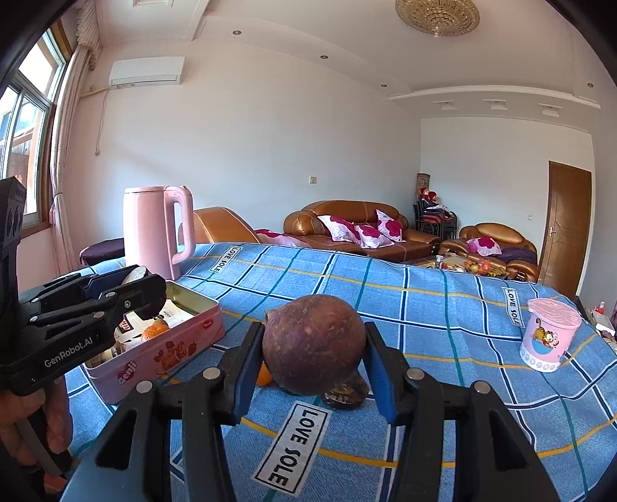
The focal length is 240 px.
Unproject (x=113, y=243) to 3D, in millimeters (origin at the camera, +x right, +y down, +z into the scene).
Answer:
(-1735, -199, 1532)

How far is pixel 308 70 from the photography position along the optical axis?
7.588ft

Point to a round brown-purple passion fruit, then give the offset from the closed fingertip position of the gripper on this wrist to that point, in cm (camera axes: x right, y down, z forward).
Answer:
(314, 344), offset (0.0, -0.7, -4.3)

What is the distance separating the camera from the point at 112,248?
4.600ft

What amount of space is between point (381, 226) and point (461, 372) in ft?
9.547

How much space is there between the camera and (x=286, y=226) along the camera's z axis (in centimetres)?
267.8

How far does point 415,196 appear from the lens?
159.15 inches

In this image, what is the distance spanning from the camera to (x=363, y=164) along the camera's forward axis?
10.593ft

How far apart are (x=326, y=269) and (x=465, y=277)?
282 millimetres

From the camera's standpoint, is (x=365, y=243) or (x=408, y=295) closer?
(x=408, y=295)

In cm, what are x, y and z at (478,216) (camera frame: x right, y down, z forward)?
(284.9, -84.2, 324.8)

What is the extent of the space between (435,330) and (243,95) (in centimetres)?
276.8

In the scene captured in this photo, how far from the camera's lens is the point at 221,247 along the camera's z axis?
1.827ft

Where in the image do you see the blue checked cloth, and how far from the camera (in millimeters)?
(424, 309), 361 millimeters

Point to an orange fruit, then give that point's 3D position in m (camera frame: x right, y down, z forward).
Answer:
(154, 332), at (-0.181, 0.077, 0.223)

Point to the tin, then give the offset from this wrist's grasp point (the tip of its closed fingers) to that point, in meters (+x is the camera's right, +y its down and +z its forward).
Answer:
[170,351], offset (-0.159, 0.060, 0.090)

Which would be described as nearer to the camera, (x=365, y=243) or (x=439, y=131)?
(x=365, y=243)

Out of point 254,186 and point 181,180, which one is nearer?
point 181,180

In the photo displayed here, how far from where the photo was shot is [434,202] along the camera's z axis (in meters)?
3.575

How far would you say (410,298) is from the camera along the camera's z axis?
1.260ft

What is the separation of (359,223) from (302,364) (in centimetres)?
300.6
